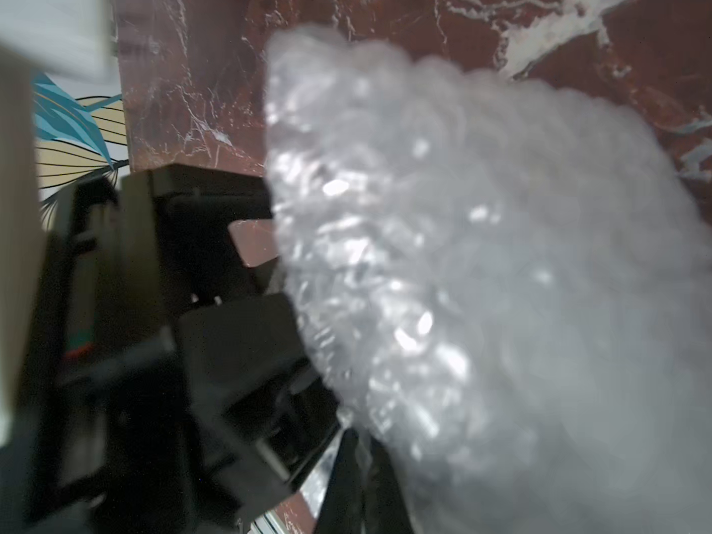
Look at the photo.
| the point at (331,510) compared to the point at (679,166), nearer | the point at (331,510) |
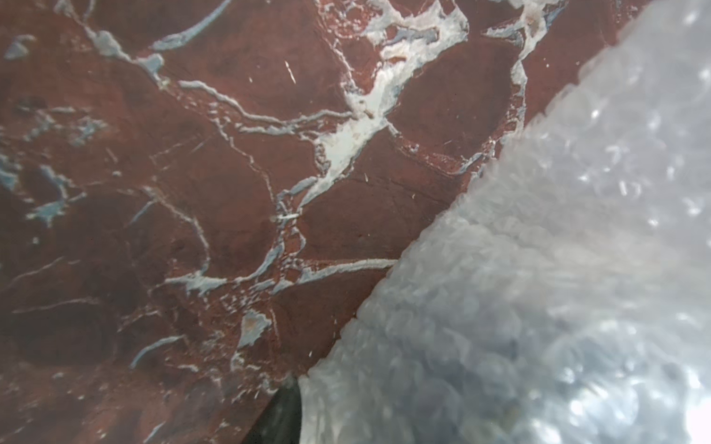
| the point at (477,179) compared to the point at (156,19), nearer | the point at (156,19) |
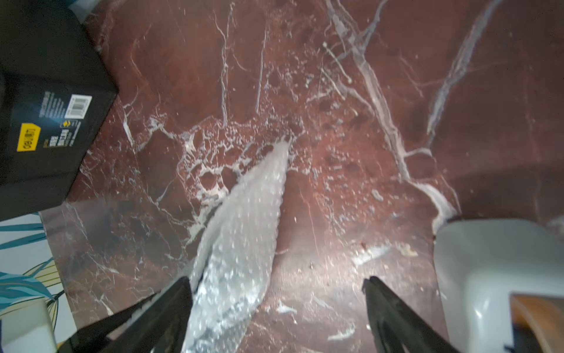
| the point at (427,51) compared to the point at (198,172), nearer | the point at (427,51) |
